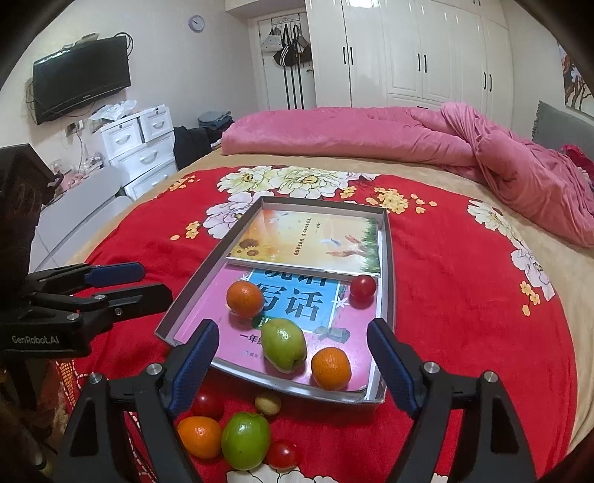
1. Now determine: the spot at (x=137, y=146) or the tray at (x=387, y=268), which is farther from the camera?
The spot at (x=137, y=146) is farther.
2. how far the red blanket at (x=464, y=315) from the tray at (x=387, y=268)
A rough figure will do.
approx 12 cm
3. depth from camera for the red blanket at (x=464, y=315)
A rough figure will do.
It's roughly 21 cm from the lens.
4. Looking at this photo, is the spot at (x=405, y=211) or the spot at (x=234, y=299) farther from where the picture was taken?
The spot at (x=405, y=211) is the more distant one.
